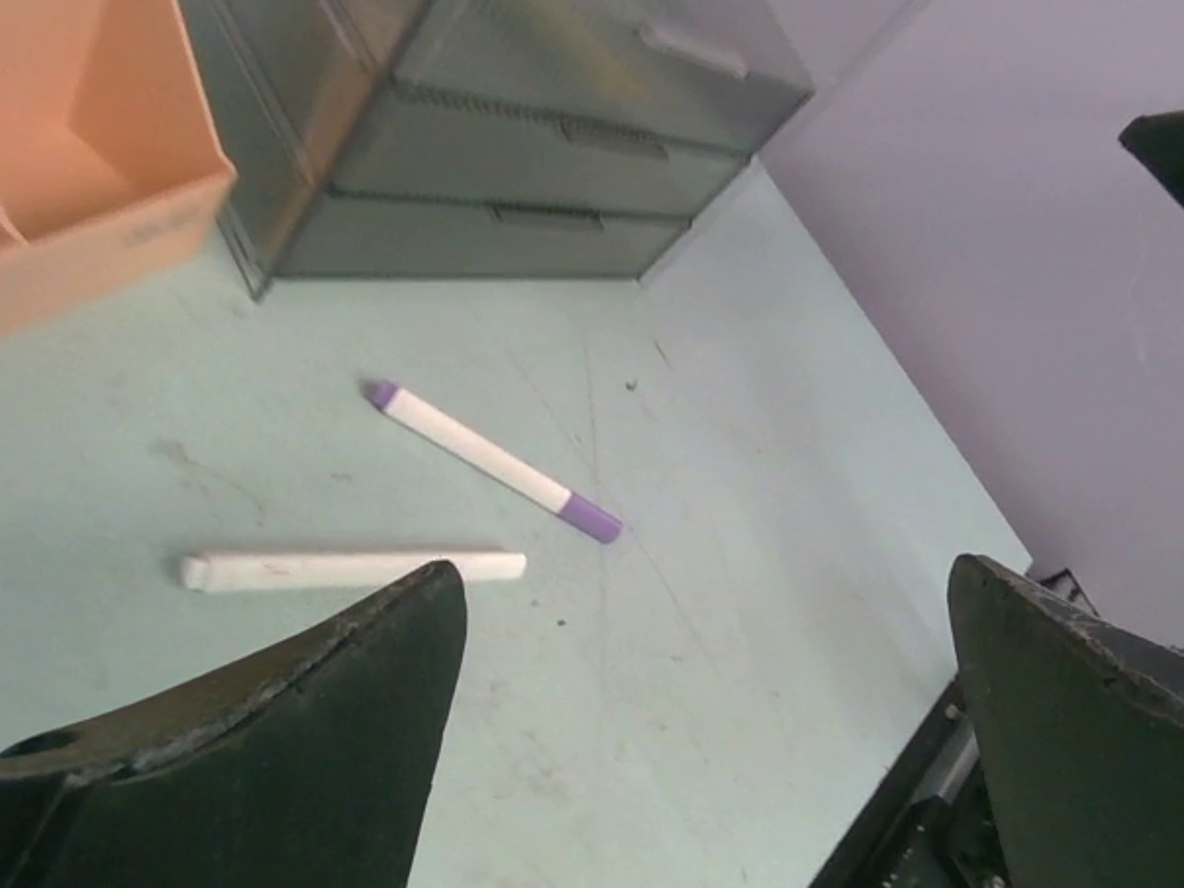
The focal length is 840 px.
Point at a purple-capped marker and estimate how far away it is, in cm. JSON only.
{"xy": [393, 400], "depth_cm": 34.0}
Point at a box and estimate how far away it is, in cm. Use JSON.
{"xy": [51, 165], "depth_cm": 29.6}
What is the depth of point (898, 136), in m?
0.76
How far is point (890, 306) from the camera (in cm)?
80.2
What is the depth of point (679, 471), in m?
0.46
